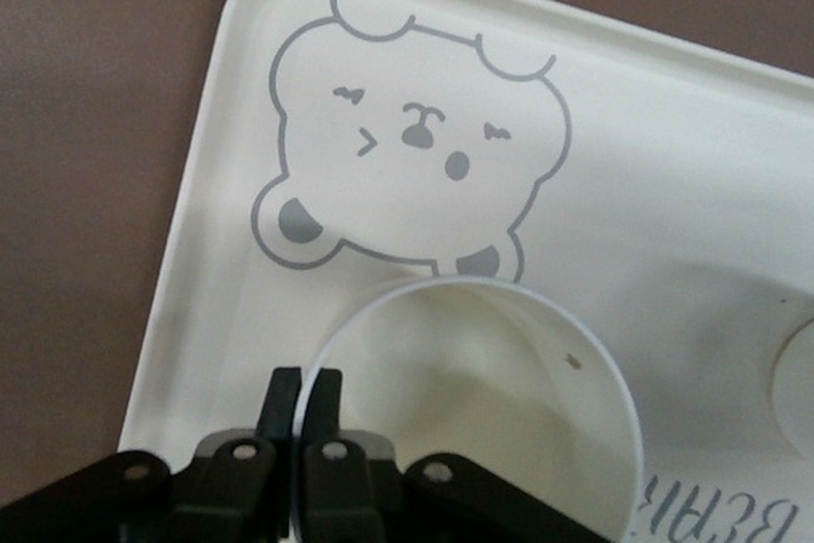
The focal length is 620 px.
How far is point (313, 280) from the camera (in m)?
0.21
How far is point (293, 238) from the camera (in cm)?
20.4
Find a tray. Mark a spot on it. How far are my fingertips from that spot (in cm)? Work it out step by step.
Where the fingertips would meet: at (304, 427), depth ≈ 16.4 cm
Tray: at (411, 119), depth ≈ 20.6 cm
Forward = object depth - fingertip depth = 20.6 - 16.4 = 4.2 cm
Right of the fingertips ≈ 3.3 cm
Down from the fingertips ≈ -8.6 cm
Total distance = √(forward² + right² + down²) = √(4.2² + 3.3² + (-8.6)²) = 10.1 cm
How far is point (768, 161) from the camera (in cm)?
21.9
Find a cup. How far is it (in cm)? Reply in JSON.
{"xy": [469, 365], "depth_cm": 20.5}
